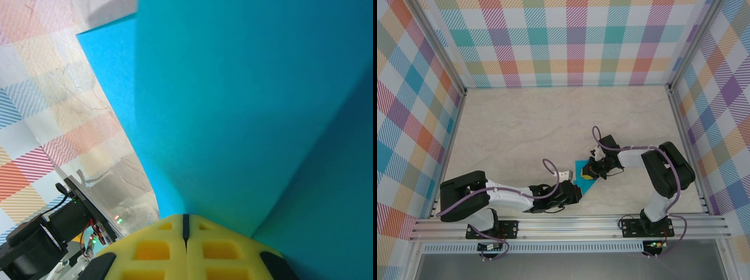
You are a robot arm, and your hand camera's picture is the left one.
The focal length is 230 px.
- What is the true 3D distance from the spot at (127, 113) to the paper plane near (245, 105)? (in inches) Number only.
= 2.1
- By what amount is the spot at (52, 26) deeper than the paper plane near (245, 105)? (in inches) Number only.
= 2.0
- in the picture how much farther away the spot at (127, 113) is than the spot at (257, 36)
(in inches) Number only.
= 2.0
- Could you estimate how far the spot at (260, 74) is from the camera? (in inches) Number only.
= 1.6
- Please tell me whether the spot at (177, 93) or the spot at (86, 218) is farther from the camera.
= spot at (86, 218)
